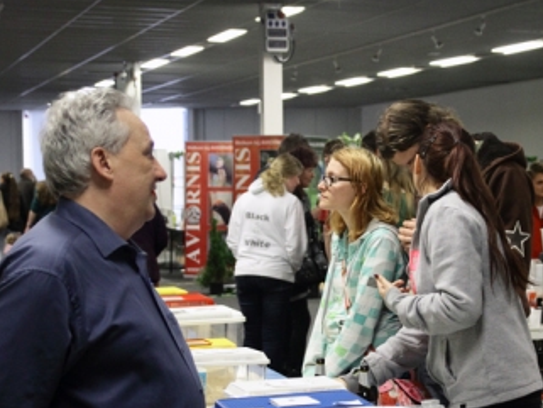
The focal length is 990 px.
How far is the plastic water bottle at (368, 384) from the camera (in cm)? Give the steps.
Edges: (367, 363), (368, 401)
True span ≈ 10.5 cm
Span in the image = sqrt((368 - 367)^2 + (401 - 363)^2) = 38 px
Depth = focal length * true span / span in the image = 990 * 10.5 / 38 = 273.6 cm
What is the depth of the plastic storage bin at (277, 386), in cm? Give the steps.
Edges: (224, 389), (345, 383)
True span ≈ 30.3 cm
Span in the image = sqrt((345 - 224)^2 + (389 - 383)^2) = 121 px
Depth = focal length * true span / span in the image = 990 * 30.3 / 121 = 247.9 cm
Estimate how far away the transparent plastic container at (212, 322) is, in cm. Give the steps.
Edges: (173, 313), (245, 319)
True span ≈ 25.9 cm
Span in the image = sqrt((245 - 173)^2 + (319 - 313)^2) = 72 px
Depth = focal length * true span / span in the image = 990 * 25.9 / 72 = 356.1 cm
